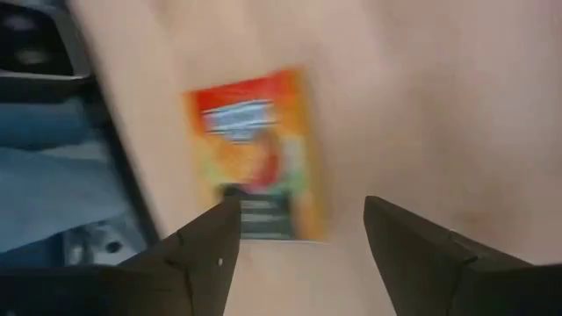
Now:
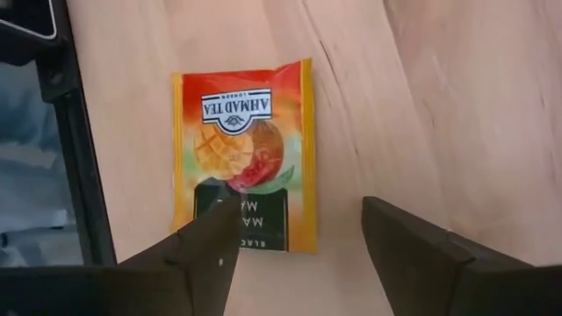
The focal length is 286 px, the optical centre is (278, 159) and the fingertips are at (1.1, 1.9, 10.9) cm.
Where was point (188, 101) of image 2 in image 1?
[194, 116]
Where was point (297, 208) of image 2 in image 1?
[303, 205]
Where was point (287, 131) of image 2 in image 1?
[288, 137]
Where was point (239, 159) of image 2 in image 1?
[245, 164]
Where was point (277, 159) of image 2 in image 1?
[280, 163]
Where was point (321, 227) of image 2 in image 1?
[330, 220]
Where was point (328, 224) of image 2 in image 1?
[336, 217]
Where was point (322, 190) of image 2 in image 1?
[326, 187]
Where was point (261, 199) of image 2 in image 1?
[270, 199]
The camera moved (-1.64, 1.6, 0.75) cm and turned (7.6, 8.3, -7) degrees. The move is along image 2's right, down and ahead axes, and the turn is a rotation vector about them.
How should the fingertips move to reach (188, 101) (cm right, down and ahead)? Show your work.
Match in image 1: (194, 116)
Lens distortion: small
Corrected for the turn = (194, 116) rotated by (-7.6, -8.3, 7) degrees = (152, 140)
Shift in y = 140 − 101 = 39 px
Pixels from centre = 140 − 159 = -19 px
Depth = (focal length × move down − pixels from centre × move ahead) / shift = (286 × 1.6 − (-19) × 0.75) / 39 = (457.6 − (-14.25)) / 39 = 471.85 / 39 = 12.1 cm
Right of the camera = (x − centre x) × depth / focal length = (188 − 278) × 12.1 / 286 = -3.8 cm
Down from the camera = (y − centre y) × depth / focal length = (101 − 159) × 12.1 / 286 = -2.5 cm
Offset = (right, down, depth) − fingertips = (-3.8, -2.5, 12.1) − (1.1, 1.9, 10.9) = (-4.9, -4.4, 1.2) cm
Would the fingertips close on that exact spot? no
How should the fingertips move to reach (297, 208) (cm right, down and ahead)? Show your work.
Match in image 1: (303, 205)
Lens distortion: small
Corrected for the turn = (303, 205) rotated by (-7.6, -8.3, 7) degrees = (253, 245)
Shift in x = 253 − 297 = -44 px
Pixels from centre = 253 − 278 = -25 px
Depth = (focal length × move right − pixels from centre × move ahead) / shift = (286 × (-1.64) − (-25) × 0.75) / (-44) = (-469.04 − (-18.75)) / (-44) = -450.29 / (-44) = 10.2 cm
Right of the camera = (x − centre x) × depth / focal length = (297 − 278) × 10.2 / 286 = 0.7 cm
Down from the camera = (y − centre y) × depth / focal length = (208 − 159) × 10.2 / 286 = 1.7 cm
Offset = (right, down, depth) − fingertips = (0.7, 1.7, 10.2) − (1.1, 1.9, 10.9) = (-0.4, -0.2, -0.7) cm
Would the fingertips close on that exact spot? yes
